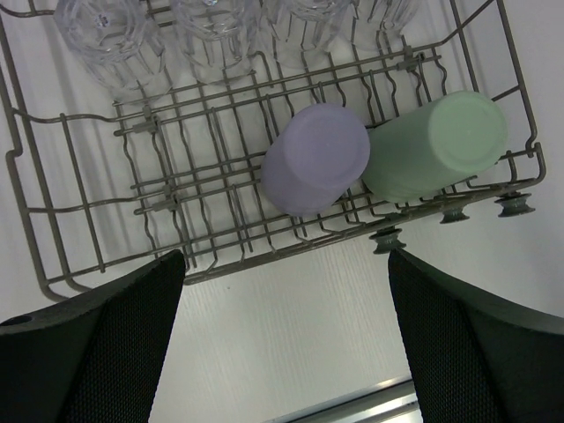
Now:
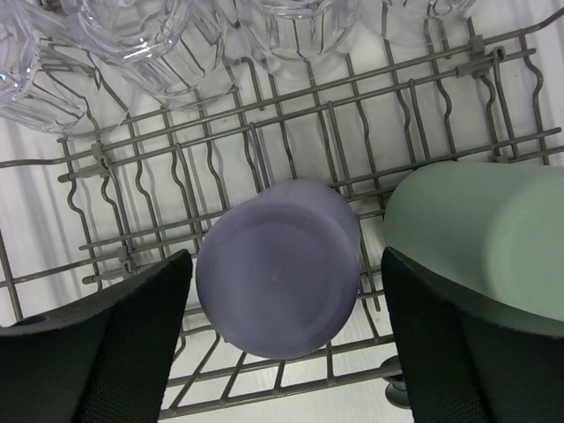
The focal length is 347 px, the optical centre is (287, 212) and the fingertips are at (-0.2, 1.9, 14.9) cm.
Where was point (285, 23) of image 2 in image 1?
[300, 22]
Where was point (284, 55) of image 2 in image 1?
[292, 47]
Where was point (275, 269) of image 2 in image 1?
[328, 141]
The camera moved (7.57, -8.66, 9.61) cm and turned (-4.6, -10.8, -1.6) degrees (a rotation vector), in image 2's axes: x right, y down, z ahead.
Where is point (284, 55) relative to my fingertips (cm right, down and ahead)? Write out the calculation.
In image 1: (292, 47)
Lens distortion: small
With the camera's turn undone = (292, 47) rotated by (4.6, 10.8, 1.6) degrees = (365, 8)
Disparity in x = 365 − 284 = 81 px
Pixels from centre = 365 − 287 = 78 px
Depth = (focal length × move right − pixels from centre × move ahead) / disparity = (347 × 7.57 − 78 × 9.61) / 81 = (2626.79 − 749.58) / 81 = 1877.21 / 81 = 23.2 cm
Right of the camera = (x − centre x) × depth / focal length = (284 − 287) × 23.2 / 347 = -0.2 cm
Down from the camera = (y − centre y) × depth / focal length = (55 − 212) × 23.2 / 347 = -10.5 cm
Offset = (right, down, depth) − fingertips = (-0.2, -10.5, 23.2) − (-0.2, 1.9, 14.9) = (0.0, -12.4, 8.3) cm
Between the fingers? no
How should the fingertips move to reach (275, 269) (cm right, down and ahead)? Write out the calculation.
In image 1: (328, 141)
Lens distortion: small
With the camera's turn undone = (328, 141) rotated by (4.6, 10.8, 1.6) degrees = (401, 110)
Disparity in y = 110 − 269 = -159 px
Pixels from centre = 110 − 212 = -102 px
Depth = (focal length × move down − pixels from centre × move ahead) / disparity = (347 × (-8.66) − (-102) × 9.61) / (-159) = (-3005.02 − (-980.22)) / (-159) = -2024.8 / (-159) = 12.7 cm
Right of the camera = (x − centre x) × depth / focal length = (275 − 287) × 12.7 / 347 = -0.4 cm
Down from the camera = (y − centre y) × depth / focal length = (269 − 212) × 12.7 / 347 = 2.1 cm
Offset = (right, down, depth) − fingertips = (-0.4, 2.1, 12.7) − (-0.2, 1.9, 14.9) = (-0.2, 0.2, -2.2) cm
Between the fingers? maybe
